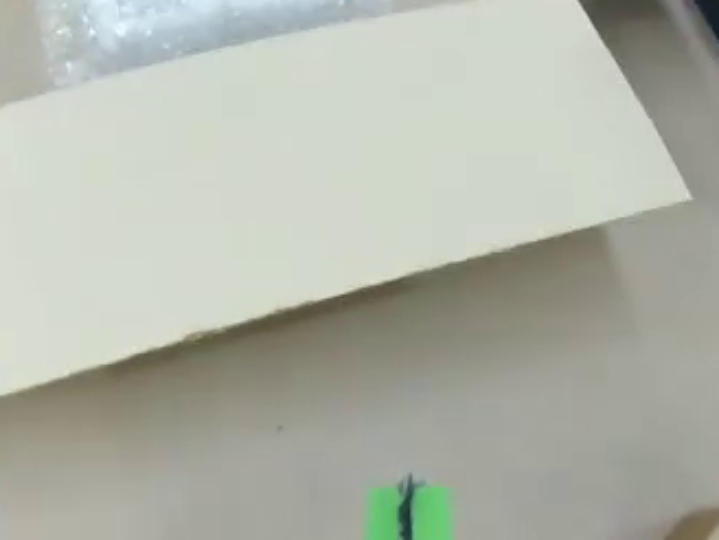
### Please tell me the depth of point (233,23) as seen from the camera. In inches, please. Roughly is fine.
15 in

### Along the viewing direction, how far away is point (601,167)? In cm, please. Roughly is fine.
33 cm

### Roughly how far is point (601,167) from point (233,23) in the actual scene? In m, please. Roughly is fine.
0.19 m

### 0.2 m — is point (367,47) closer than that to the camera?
No

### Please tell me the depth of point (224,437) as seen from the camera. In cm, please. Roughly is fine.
38 cm

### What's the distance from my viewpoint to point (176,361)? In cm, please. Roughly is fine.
39 cm

